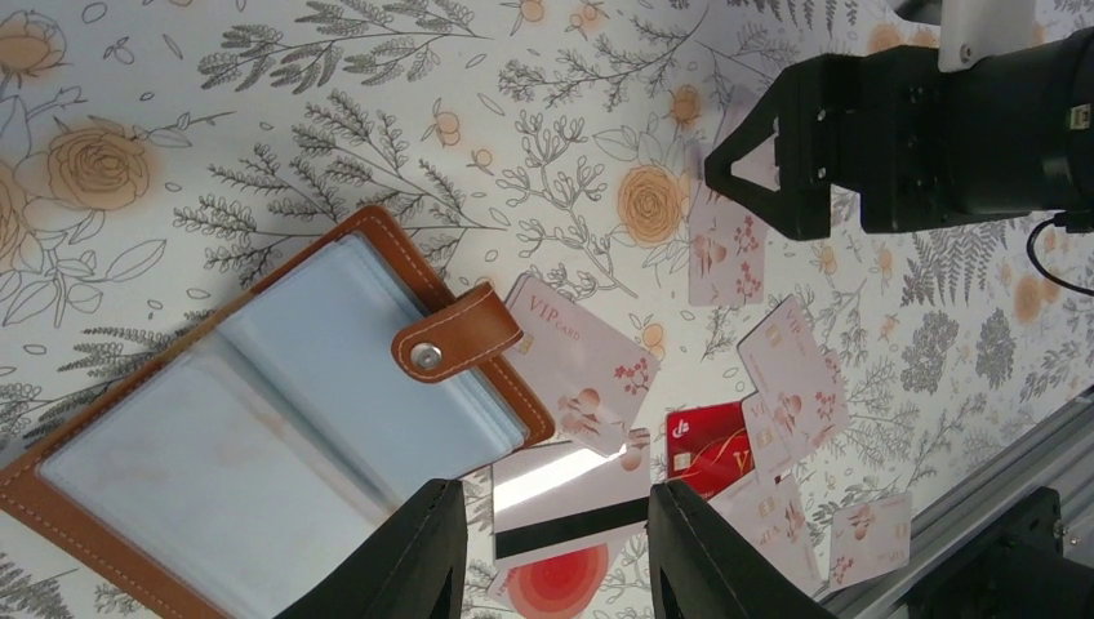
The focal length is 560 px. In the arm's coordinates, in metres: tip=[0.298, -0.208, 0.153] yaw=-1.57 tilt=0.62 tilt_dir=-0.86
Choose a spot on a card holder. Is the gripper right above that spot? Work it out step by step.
Card holder: at (214, 484)
Going straight down, the gripper lands at: (408, 396)
Offset right in the picture ≈ -0.062 m
Offset up in the picture ≈ -0.028 m
Picture right, in the arm's axes = (cos(yaw), sin(yaw)) = (cos(-1.57), sin(-1.57)) = (0.001, -1.000)
Picture up, in the arm's axes = (-sin(yaw), cos(yaw)) = (1.000, 0.001)
Move = offset right × picture right + offset up × picture up = -0.062 × (0.001, -1.000) + (-0.028) × (1.000, 0.001) = (-0.028, 0.062) m
Target = tip + move = (0.298, -0.208) + (-0.028, 0.062) = (0.270, -0.146) m
Length of the move = √((-0.028)² + 0.062²) = 0.068 m
Lined up (within 0.02 m)? 0.068 ≥ 0.02, so no
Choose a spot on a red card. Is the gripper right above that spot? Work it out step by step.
Red card: at (708, 439)
Going straight down, the gripper lands at: (408, 396)
Offset right in the picture ≈ 0.170 m
Offset up in the picture ≈ -0.048 m
Picture right, in the arm's axes = (cos(yaw), sin(yaw)) = (cos(-1.57), sin(-1.57)) = (0.001, -1.000)
Picture up, in the arm's axes = (-sin(yaw), cos(yaw)) = (1.000, 0.001)
Move = offset right × picture right + offset up × picture up = 0.170 × (0.001, -1.000) + (-0.048) × (1.000, 0.001) = (-0.048, -0.170) m
Target = tip + move = (0.298, -0.208) + (-0.048, -0.170) = (0.250, -0.378) m
Length of the move = √((-0.048)² + (-0.170)²) = 0.177 m
Lined up (within 0.02 m)? 0.177 ≥ 0.02, so no
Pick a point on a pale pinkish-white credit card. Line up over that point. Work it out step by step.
Pale pinkish-white credit card: at (791, 374)
Going straight down, the gripper lands at: (408, 396)
Offset right in the picture ≈ 0.233 m
Offset up in the picture ≈ -0.018 m (as if seen from straight overhead; perspective puts the point's pixel above the landing spot)
Picture right, in the arm's axes = (cos(yaw), sin(yaw)) = (cos(-1.57), sin(-1.57)) = (0.001, -1.000)
Picture up, in the arm's axes = (-sin(yaw), cos(yaw)) = (1.000, 0.001)
Move = offset right × picture right + offset up × picture up = 0.233 × (0.001, -1.000) + (-0.018) × (1.000, 0.001) = (-0.018, -0.233) m
Target = tip + move = (0.298, -0.208) + (-0.018, -0.233) = (0.280, -0.441) m
Length of the move = √((-0.018)² + (-0.233)²) = 0.234 m
Lined up before the move (within 0.02 m)? 0.234 ≥ 0.02, so no
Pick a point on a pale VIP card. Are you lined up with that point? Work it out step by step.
Pale VIP card: at (871, 525)
Going straight down, the gripper lands at: (408, 396)
Offset right in the picture ≈ 0.317 m
Offset up in the picture ≈ -0.129 m
Picture right, in the arm's axes = (cos(yaw), sin(yaw)) = (cos(-1.57), sin(-1.57)) = (0.001, -1.000)
Picture up, in the arm's axes = (-sin(yaw), cos(yaw)) = (1.000, 0.001)
Move = offset right × picture right + offset up × picture up = 0.317 × (0.001, -1.000) + (-0.129) × (1.000, 0.001) = (-0.129, -0.317) m
Target = tip + move = (0.298, -0.208) + (-0.129, -0.317) = (0.169, -0.525) m
Length of the move = √((-0.129)² + (-0.317)²) = 0.342 m
Lined up (within 0.02 m)? 0.342 ≥ 0.02, so no
